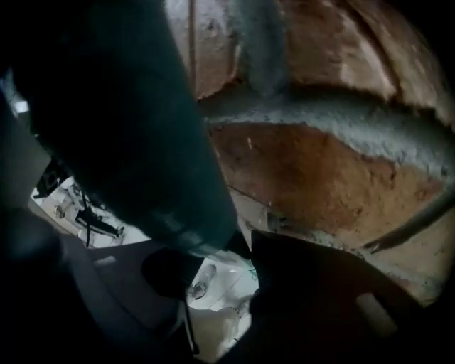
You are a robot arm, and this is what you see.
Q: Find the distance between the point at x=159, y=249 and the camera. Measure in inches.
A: about 2.0 inches
